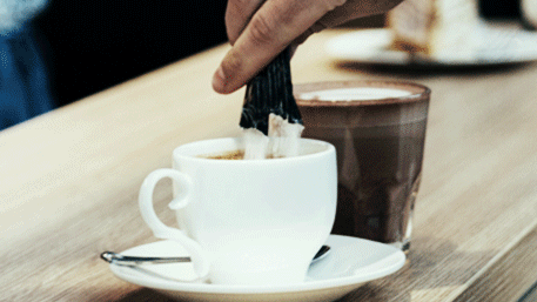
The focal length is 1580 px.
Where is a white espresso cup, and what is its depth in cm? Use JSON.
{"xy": [246, 210], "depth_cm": 68.5}
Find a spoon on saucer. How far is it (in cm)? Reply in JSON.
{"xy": [169, 259], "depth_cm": 72.7}
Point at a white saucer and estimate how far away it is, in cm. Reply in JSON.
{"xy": [267, 299], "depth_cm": 68.7}
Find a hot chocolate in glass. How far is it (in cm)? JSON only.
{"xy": [370, 152], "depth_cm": 76.6}
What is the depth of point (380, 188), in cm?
77.5
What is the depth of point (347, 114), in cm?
75.8
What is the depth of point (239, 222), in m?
0.686
